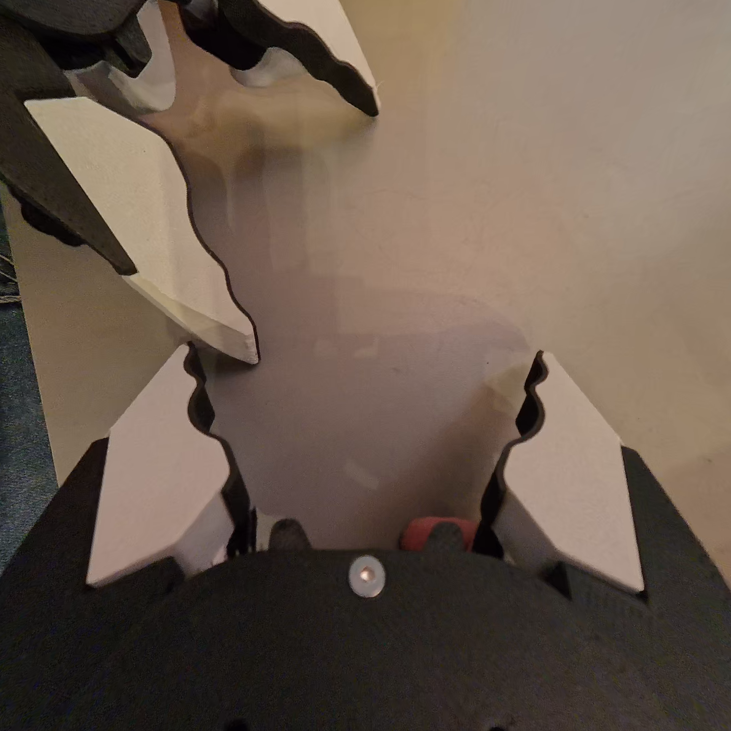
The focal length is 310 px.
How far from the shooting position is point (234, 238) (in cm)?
15.1

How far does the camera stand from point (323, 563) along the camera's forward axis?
0.051m

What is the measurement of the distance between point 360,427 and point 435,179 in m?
0.135

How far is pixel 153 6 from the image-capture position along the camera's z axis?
0.099 meters

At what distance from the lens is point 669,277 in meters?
0.157

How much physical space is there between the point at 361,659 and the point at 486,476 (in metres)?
0.107

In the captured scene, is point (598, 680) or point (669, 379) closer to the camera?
point (598, 680)

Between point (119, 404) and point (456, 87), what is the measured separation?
0.241 meters

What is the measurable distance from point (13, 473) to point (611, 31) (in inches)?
16.38

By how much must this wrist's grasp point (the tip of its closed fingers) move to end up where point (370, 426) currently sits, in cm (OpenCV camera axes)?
(0.2, 4.2, -1.6)

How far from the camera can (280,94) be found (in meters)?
0.169

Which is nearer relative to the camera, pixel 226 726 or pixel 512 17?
pixel 226 726

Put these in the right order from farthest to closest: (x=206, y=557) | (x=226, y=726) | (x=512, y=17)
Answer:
(x=512, y=17) → (x=206, y=557) → (x=226, y=726)

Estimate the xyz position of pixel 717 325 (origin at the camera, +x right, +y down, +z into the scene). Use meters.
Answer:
(0.175, -0.020, 0.153)

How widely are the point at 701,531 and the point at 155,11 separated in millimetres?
286

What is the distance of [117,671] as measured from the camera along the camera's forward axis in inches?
1.57

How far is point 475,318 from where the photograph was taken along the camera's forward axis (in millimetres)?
148

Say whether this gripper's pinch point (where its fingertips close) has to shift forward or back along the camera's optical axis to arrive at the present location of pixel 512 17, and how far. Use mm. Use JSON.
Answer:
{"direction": "forward", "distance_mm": 35}

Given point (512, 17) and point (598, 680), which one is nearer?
point (598, 680)

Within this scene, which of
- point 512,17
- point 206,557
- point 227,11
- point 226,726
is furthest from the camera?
point 512,17

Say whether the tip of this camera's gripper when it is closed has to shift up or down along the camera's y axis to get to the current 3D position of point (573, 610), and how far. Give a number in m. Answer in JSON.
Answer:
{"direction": "down", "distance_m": 0.052}

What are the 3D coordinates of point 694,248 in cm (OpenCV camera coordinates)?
(17.2, -6.1, 16.1)

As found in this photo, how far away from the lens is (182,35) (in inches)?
6.86

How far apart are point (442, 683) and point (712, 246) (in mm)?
236

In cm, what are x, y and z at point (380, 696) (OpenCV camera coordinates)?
(0.2, 4.1, 3.8)

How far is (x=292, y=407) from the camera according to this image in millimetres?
136

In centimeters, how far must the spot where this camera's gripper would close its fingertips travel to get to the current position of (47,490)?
17.9
